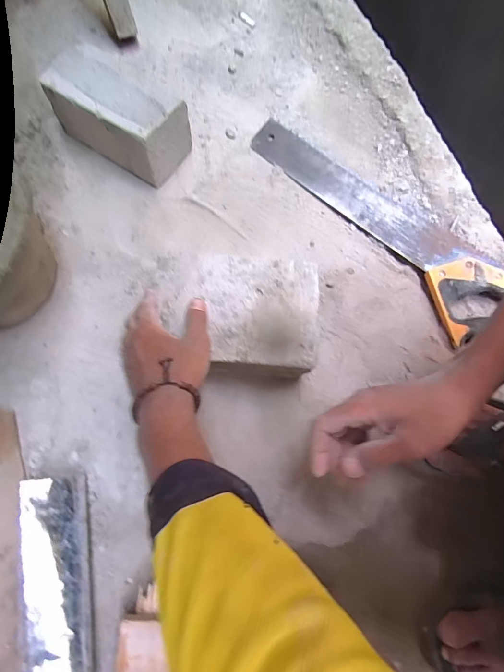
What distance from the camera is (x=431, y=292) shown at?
50.0cm

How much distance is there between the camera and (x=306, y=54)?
0.611 metres

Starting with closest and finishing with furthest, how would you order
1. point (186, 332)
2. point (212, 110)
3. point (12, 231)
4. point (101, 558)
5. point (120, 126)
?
1. point (186, 332)
2. point (12, 231)
3. point (101, 558)
4. point (120, 126)
5. point (212, 110)

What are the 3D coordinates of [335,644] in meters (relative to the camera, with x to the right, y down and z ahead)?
(0.035, 0.131, 0.141)

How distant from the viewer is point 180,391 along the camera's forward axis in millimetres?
264

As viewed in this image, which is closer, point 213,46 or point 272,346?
point 272,346

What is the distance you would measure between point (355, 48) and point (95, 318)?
639 mm

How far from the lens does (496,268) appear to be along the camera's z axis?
0.480 m

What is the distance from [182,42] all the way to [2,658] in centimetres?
92.3

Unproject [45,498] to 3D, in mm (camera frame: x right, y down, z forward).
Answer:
(-232, 183, 374)

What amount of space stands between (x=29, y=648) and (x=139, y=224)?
20.53 inches

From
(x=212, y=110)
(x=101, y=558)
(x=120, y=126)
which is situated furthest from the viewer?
(x=212, y=110)

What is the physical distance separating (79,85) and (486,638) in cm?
87.1

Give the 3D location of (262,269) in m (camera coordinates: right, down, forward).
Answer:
(0.013, -0.083, 0.410)

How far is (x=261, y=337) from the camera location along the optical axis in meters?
0.389

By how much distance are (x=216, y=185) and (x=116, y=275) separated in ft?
0.712

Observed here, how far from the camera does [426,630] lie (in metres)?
0.388

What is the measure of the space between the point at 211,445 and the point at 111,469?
13.5cm

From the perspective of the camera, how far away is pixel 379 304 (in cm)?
50.6

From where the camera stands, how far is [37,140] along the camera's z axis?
0.560 metres

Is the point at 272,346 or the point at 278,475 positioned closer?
the point at 272,346

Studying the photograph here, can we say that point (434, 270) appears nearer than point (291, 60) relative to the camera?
Yes

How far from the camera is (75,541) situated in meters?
0.376
